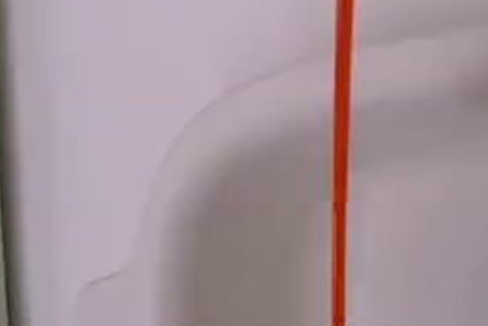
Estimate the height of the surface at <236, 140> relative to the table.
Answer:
Its height is 1.5 in.
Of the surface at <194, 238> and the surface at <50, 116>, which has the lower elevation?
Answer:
It's the surface at <50, 116>.
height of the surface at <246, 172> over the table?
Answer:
Its height is 1.3 in.
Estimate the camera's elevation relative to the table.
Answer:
It's 5.7 in up.
